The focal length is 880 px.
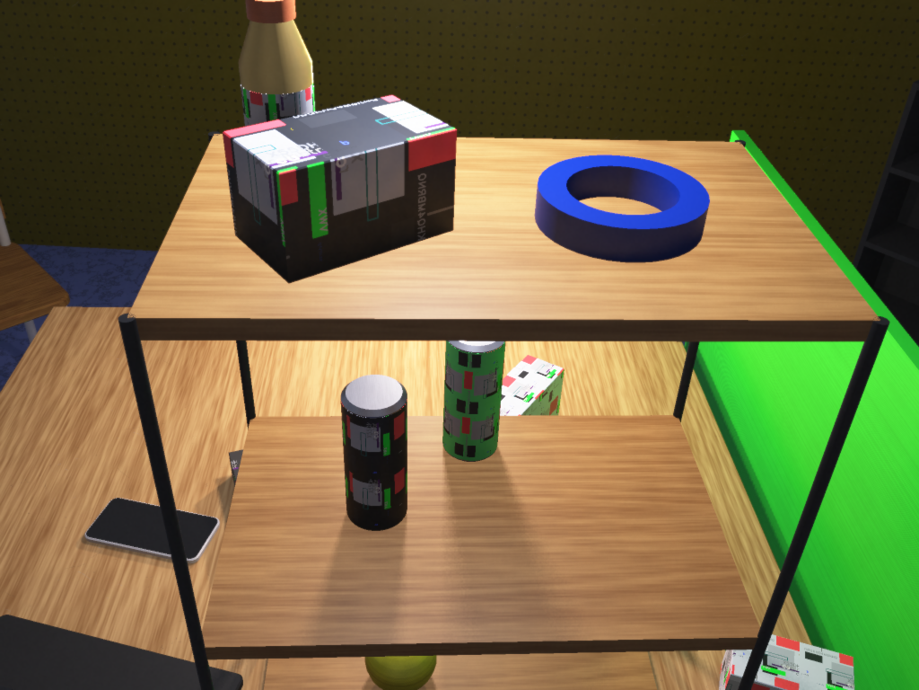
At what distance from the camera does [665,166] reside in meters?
0.626

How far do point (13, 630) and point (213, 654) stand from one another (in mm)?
486

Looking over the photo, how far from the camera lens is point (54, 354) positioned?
146.4 cm

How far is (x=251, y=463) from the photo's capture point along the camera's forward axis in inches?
32.34

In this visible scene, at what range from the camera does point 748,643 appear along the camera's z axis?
2.252 feet

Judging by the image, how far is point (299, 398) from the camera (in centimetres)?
139.2

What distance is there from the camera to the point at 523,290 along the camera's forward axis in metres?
0.527

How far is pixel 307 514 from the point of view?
771mm

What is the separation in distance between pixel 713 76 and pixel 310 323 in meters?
2.841

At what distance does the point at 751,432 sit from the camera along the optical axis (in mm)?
1363

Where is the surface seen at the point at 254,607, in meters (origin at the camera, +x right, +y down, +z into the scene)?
(-0.160, 0.205, 0.688)

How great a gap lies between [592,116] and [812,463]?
7.155 feet

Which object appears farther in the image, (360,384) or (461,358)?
(461,358)

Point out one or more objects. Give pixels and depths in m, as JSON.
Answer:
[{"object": "phone", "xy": [148, 529], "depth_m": 1.147}]

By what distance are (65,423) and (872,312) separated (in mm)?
1167

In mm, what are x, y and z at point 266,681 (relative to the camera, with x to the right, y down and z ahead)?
(-211, 368, 965)

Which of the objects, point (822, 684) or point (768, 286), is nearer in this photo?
point (768, 286)

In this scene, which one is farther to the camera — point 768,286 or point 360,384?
point 360,384
